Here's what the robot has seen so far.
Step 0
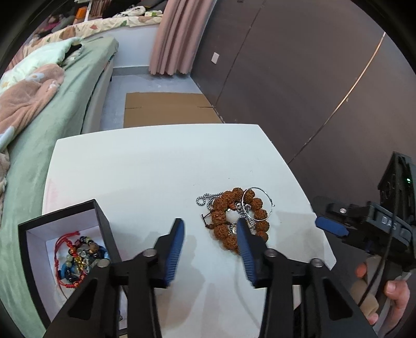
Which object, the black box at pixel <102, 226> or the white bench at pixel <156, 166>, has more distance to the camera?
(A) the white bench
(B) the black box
A
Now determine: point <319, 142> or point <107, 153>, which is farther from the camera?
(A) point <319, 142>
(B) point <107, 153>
A
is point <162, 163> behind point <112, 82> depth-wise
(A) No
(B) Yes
A
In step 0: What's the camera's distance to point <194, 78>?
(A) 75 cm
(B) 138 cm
B
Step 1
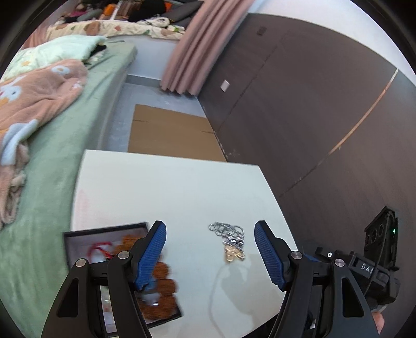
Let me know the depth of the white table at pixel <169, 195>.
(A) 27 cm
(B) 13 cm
A
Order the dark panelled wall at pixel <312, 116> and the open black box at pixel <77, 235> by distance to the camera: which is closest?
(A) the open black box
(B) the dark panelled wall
A
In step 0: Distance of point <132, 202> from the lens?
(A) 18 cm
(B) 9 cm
A
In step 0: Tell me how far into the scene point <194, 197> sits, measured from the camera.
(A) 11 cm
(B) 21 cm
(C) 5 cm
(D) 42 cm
B
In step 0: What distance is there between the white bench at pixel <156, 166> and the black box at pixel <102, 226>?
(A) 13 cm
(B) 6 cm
A
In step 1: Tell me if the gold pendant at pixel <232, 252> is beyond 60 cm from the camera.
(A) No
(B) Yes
A
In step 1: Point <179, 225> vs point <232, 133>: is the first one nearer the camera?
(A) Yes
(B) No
A
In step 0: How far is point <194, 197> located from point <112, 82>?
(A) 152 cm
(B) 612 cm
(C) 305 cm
A
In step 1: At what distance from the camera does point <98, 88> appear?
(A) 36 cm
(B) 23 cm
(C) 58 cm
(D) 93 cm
A
